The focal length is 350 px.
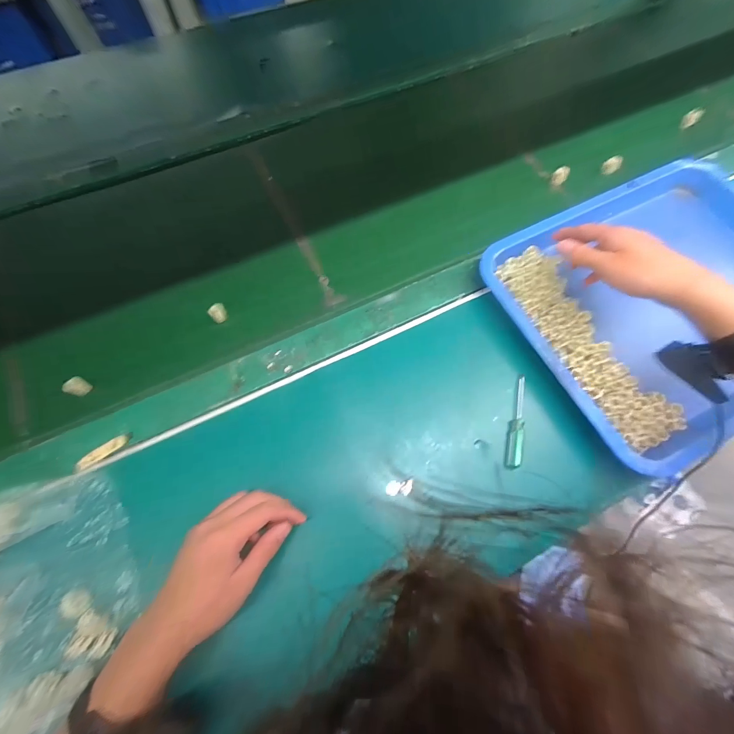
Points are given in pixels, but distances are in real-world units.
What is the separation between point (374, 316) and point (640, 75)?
93.6 cm

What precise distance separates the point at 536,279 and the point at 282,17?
66.26 inches

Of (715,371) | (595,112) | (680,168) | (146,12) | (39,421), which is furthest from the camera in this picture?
(146,12)

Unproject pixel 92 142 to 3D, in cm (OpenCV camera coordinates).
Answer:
(-49.9, -40.8, 64.5)

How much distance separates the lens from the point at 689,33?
0.865 meters

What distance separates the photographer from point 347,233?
749 millimetres

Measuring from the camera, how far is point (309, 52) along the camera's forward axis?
1546 mm

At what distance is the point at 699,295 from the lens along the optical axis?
33.6cm

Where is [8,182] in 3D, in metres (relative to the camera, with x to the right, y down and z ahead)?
(-0.555, -0.286, 0.550)

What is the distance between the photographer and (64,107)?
608 mm

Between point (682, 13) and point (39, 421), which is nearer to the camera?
point (39, 421)

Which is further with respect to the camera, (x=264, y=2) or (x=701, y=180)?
(x=264, y=2)

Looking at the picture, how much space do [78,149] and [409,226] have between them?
0.627 meters

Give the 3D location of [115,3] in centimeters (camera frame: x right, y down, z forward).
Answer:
(-84.2, -121.6, 118.6)

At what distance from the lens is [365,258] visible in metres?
0.779

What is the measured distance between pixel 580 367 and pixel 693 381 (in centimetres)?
10.4

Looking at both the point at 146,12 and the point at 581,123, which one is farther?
the point at 146,12

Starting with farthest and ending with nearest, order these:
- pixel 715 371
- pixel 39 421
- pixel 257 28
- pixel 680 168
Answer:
pixel 257 28
pixel 680 168
pixel 39 421
pixel 715 371

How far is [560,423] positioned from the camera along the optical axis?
46.9cm

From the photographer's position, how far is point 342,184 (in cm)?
71.7

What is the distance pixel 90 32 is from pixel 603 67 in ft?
4.936

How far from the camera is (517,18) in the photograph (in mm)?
1114
